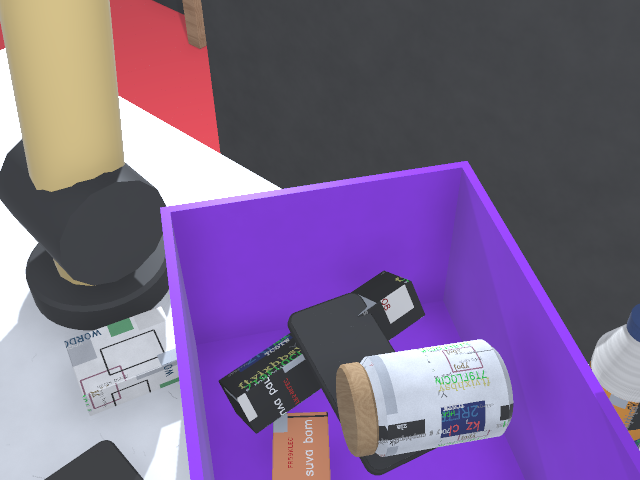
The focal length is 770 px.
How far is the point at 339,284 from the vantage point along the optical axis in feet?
2.349

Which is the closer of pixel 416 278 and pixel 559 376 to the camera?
pixel 559 376

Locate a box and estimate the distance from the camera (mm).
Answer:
(124, 360), 683 mm

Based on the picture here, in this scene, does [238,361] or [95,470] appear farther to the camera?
[238,361]

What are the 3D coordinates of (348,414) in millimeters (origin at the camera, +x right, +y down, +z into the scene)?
(20, 122, 541)

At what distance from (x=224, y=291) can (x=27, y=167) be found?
21.0 centimetres

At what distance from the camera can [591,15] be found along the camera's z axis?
0.917 m

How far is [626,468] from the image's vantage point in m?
0.457

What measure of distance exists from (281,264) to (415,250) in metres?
0.125

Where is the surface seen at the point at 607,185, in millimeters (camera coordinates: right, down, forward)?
(384, -73, 1031)

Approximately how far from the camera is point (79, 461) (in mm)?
635

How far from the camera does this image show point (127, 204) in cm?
68.5

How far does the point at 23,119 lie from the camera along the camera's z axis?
63.6 cm

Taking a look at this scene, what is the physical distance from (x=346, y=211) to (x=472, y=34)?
50.3 centimetres

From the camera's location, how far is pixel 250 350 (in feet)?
2.373

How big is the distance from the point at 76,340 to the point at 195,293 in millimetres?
120

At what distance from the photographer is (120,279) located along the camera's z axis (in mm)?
748

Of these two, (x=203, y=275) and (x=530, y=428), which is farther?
(x=203, y=275)
